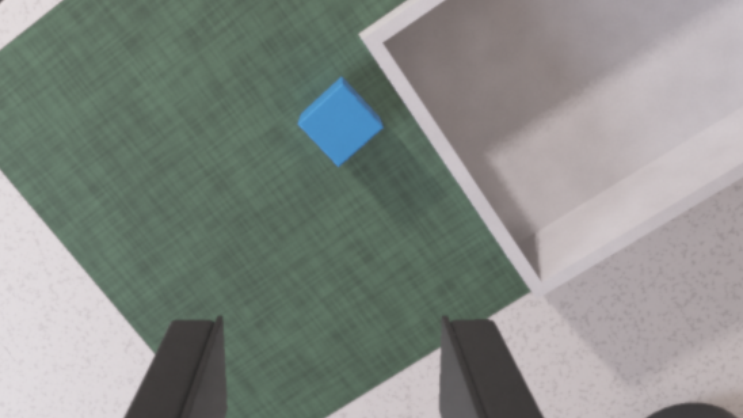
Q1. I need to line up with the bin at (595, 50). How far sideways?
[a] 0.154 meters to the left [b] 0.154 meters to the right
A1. b

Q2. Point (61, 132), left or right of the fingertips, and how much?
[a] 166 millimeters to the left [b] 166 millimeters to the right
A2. a

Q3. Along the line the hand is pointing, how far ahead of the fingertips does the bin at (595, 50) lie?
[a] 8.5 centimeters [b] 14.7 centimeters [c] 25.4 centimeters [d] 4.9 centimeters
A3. c

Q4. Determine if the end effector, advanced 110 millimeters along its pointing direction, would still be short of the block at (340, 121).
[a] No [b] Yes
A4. b

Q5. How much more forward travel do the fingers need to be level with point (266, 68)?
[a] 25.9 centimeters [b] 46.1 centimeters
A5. a

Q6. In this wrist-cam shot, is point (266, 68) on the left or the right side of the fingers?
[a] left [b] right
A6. a

